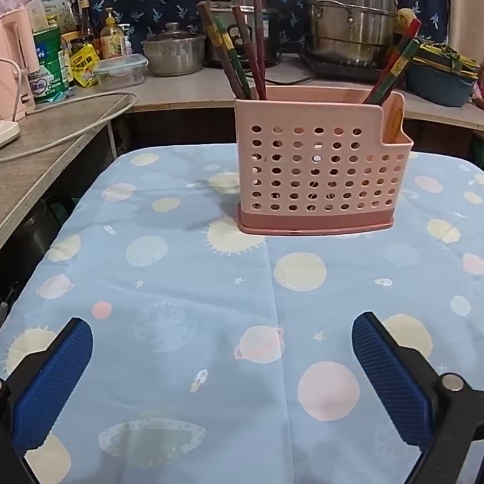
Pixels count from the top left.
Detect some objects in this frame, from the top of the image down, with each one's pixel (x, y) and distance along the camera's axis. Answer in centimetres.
1. chopstick: [212, 30]; 21.7 cm
2. chopstick: [249, 48]; 26.6 cm
3. silver cooking pot: [175, 51]; 79.6 cm
4. clear plastic container: [128, 71]; 74.0 cm
5. pink plastic utensil basket: [313, 160]; 29.3 cm

